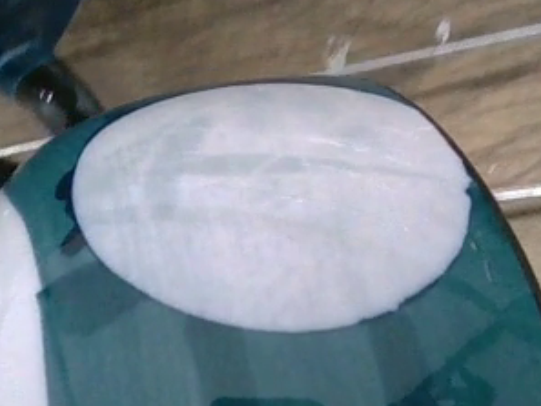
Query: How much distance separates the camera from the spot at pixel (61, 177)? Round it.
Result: Roughly 3in from the viewpoint.
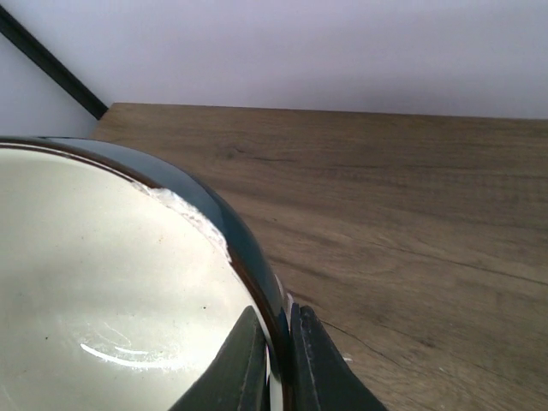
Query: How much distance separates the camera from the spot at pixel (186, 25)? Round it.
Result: Roughly 17in from the viewpoint.
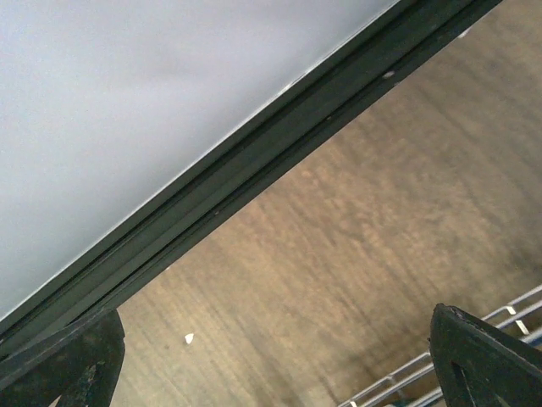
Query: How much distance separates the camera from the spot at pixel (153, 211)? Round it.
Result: Roughly 12in from the viewpoint.
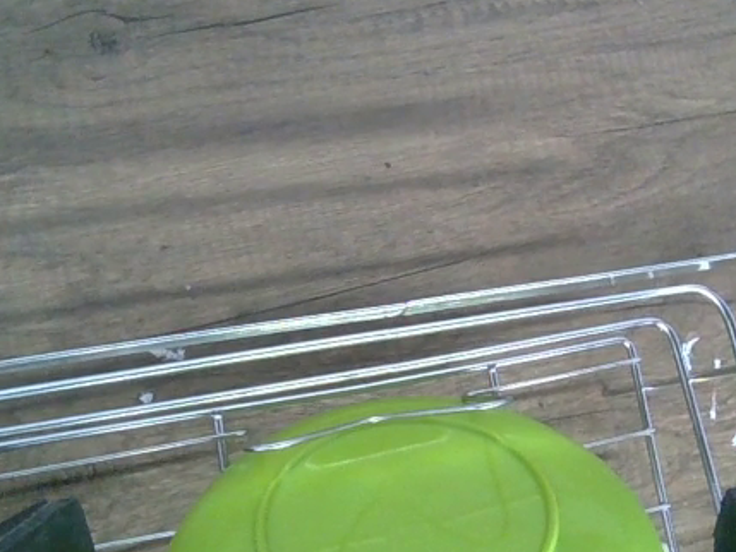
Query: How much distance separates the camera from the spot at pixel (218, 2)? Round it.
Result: Roughly 13in from the viewpoint.
